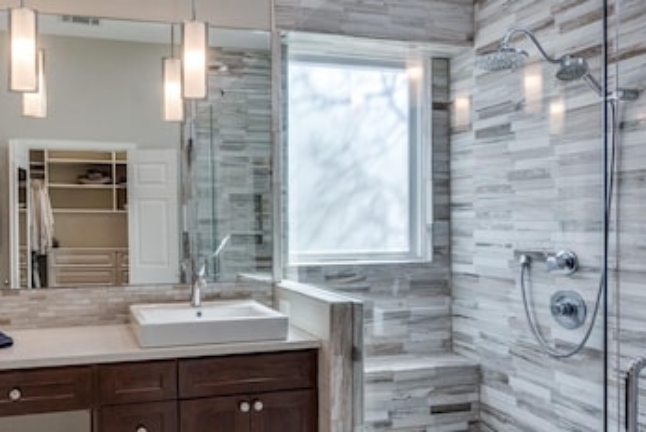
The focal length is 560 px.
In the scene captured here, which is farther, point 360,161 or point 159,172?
point 360,161

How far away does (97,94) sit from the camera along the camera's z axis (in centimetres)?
242

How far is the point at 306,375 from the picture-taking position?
224 cm

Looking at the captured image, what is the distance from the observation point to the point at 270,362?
2.17 m

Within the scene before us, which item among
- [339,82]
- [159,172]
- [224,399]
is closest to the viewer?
[224,399]

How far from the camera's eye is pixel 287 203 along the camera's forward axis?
2882mm

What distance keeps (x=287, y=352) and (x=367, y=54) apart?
5.38ft

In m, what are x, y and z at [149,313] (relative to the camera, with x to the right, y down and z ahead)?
(-0.75, 0.42, 2.30)

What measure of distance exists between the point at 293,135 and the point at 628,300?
5.18 feet

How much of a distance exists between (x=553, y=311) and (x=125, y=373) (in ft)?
5.88

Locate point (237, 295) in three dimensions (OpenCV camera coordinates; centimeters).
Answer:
(-43, 39, 272)

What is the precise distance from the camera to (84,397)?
6.23ft

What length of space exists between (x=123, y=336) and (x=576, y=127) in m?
2.00

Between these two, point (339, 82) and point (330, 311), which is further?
point (339, 82)

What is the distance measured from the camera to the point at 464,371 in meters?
2.92

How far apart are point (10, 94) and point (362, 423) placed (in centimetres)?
204

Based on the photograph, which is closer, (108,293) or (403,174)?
(108,293)

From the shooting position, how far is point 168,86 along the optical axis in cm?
254

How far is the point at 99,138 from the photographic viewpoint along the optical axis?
2412 millimetres

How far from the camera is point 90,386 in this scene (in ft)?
6.25

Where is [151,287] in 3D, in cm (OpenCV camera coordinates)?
(-81, 34, 253)

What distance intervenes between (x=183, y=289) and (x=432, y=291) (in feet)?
4.15

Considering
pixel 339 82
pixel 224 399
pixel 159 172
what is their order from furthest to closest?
pixel 339 82 > pixel 159 172 > pixel 224 399
